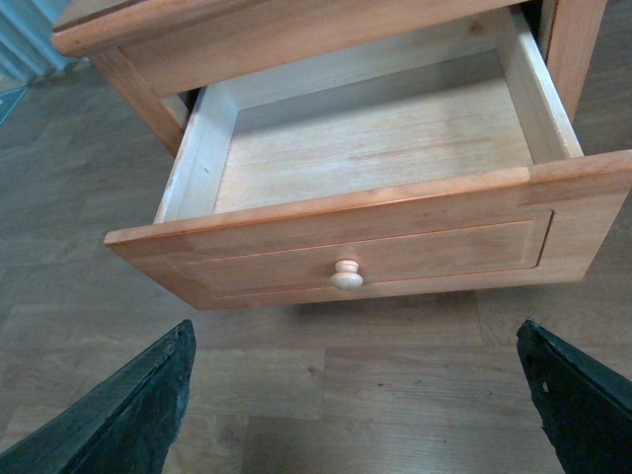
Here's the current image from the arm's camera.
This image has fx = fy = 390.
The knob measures 2.1 centimetres across.
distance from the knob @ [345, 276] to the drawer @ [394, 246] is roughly 4.4 centimetres
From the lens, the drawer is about 29.0 centimetres away.
